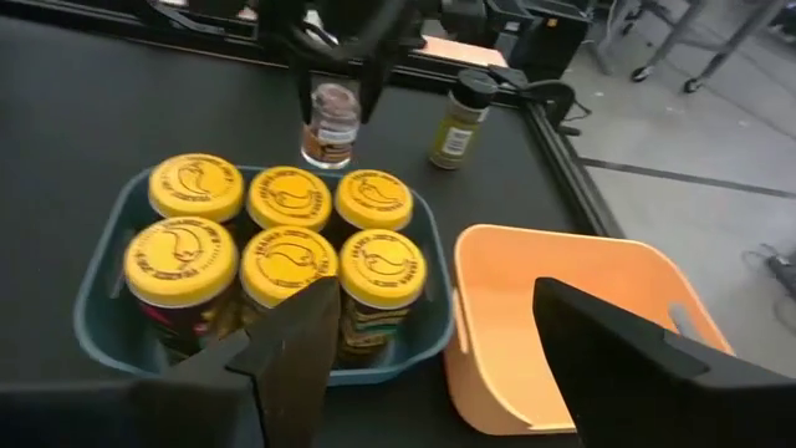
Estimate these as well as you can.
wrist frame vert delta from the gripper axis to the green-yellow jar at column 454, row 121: Up by 0.9 cm
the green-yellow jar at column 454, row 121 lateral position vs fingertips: Right by 4.7 cm
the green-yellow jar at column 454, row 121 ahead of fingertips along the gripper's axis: 34.7 cm
